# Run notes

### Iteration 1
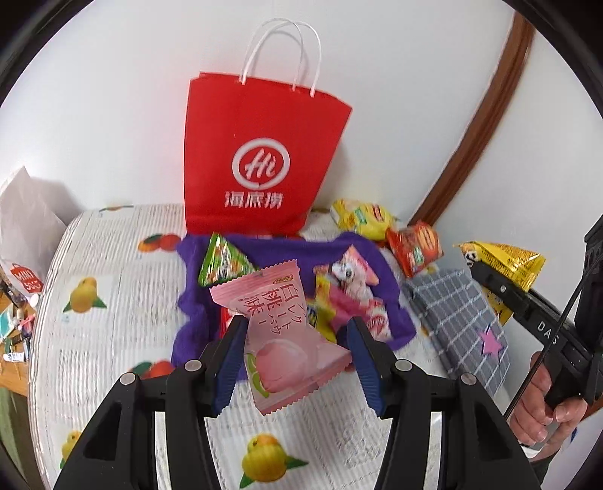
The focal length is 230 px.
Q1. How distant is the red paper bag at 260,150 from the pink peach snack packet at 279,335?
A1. About 265 mm

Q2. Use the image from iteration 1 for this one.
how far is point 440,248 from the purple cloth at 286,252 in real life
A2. About 423 mm

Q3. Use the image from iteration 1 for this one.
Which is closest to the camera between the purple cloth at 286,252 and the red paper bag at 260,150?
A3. The red paper bag


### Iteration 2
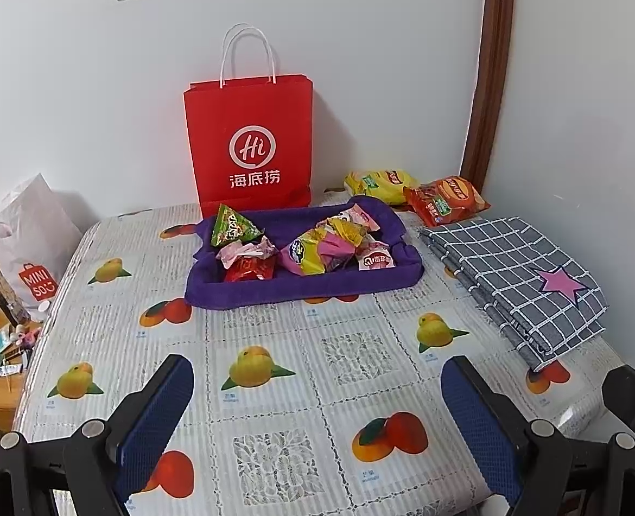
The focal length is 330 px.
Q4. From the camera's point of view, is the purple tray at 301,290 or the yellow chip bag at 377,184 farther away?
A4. The yellow chip bag

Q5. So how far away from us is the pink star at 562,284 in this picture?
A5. About 464 mm

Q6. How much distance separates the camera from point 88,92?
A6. About 501 mm

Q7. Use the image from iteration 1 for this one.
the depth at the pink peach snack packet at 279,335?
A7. About 115 mm

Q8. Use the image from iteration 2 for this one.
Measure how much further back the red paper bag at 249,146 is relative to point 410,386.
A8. About 213 mm

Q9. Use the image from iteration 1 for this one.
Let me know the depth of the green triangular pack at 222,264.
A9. About 311 mm

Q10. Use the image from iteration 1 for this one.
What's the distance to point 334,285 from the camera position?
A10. About 357 mm

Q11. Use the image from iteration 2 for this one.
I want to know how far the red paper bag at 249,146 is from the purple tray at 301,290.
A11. About 287 mm

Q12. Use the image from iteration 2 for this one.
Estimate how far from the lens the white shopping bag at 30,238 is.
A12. About 488 mm

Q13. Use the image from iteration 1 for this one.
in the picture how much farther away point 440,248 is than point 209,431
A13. About 338 mm

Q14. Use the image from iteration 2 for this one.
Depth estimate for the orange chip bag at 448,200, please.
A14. About 661 mm

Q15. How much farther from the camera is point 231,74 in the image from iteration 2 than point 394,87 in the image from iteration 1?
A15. 232 mm

